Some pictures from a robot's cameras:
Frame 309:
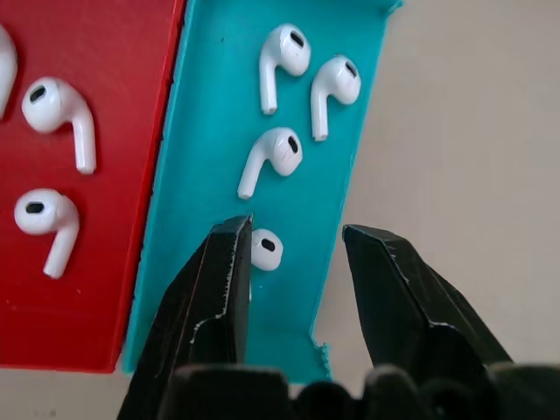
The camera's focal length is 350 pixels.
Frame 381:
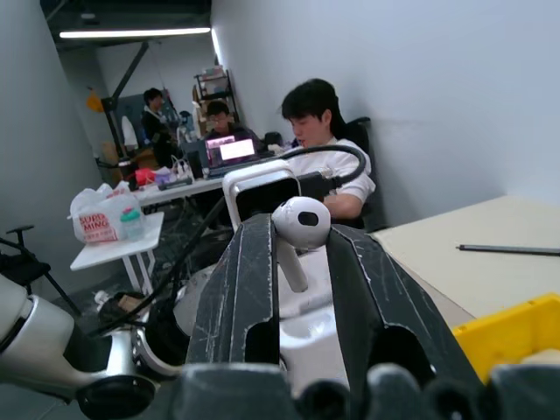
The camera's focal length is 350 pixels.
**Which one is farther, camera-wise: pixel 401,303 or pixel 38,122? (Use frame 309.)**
pixel 38,122

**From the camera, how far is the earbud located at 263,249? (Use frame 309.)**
approx. 13.4 cm

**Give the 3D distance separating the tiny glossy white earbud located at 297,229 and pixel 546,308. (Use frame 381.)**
approx. 36.9 cm

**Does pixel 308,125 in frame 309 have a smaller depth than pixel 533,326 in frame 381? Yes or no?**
yes

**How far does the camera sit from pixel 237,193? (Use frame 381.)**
approx. 20.0 cm

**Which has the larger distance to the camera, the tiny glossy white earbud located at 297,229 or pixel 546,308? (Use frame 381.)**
pixel 546,308

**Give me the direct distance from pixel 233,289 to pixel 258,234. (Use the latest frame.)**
approx. 1.9 cm

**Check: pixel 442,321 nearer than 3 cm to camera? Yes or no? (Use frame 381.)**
no

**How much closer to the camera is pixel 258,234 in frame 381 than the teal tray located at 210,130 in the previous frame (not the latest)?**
4.9 cm

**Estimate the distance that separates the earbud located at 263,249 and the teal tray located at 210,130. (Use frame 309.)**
approx. 5.0 cm

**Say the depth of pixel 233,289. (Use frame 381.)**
approx. 6.5 cm

